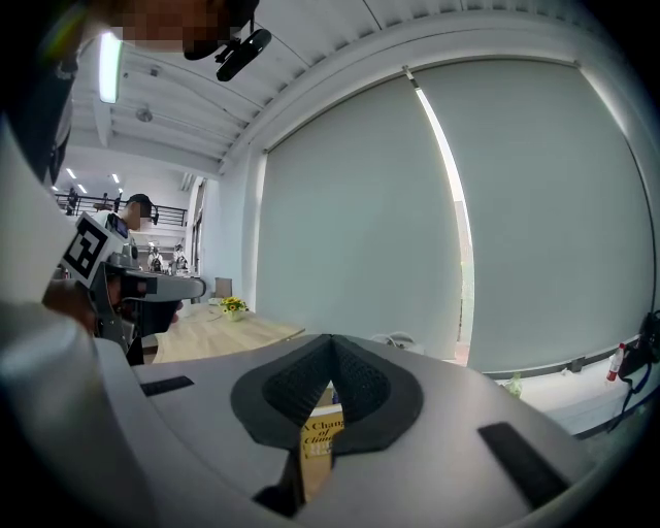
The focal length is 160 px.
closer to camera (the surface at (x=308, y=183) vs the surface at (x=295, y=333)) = the surface at (x=295, y=333)
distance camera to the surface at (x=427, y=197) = 0.74 m
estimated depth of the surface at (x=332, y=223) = 1.08 m
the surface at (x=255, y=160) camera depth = 1.56 m
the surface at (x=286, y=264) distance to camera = 1.35 m
